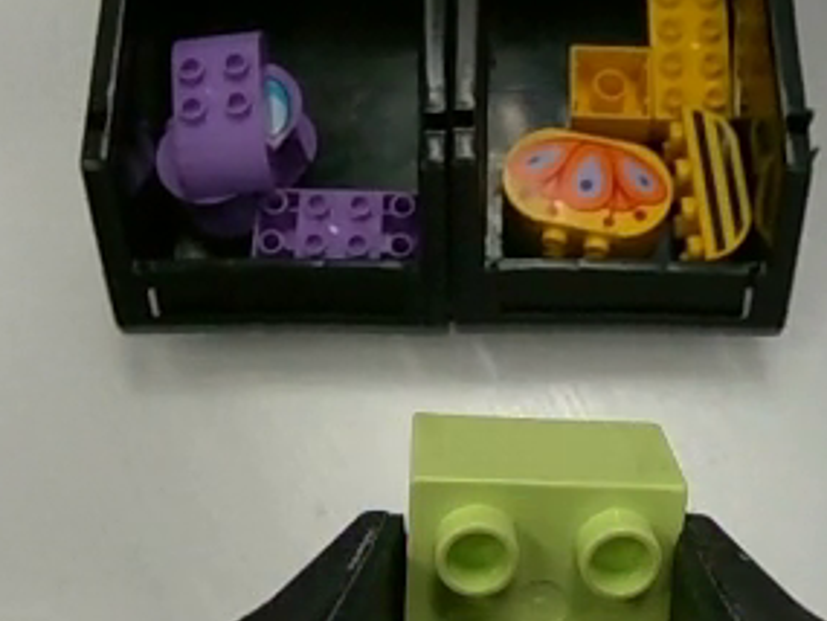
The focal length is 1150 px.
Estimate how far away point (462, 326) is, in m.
0.44
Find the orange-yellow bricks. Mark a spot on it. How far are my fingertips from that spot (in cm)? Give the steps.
Where the fingertips would meet: pixel (532, 539), depth ≈ 14.9 cm
Orange-yellow bricks: pixel (674, 65), depth ≈ 45.0 cm
Ahead = object depth - fingertip depth = 45.0 - 14.9 = 30.1 cm
Right of the fingertips ≈ 5.6 cm
Down from the fingertips ≈ -14.4 cm
Straight-line distance = √(ahead² + right² + down²) = √(30.1² + 5.6² + (-14.4)²) = 33.8 cm
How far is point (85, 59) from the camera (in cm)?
47.5
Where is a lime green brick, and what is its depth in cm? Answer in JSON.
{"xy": [544, 587], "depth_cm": 13.4}
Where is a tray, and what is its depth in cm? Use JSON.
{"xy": [457, 303], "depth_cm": 40.2}
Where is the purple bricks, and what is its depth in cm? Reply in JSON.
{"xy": [230, 123], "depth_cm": 40.3}
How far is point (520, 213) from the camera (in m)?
0.42
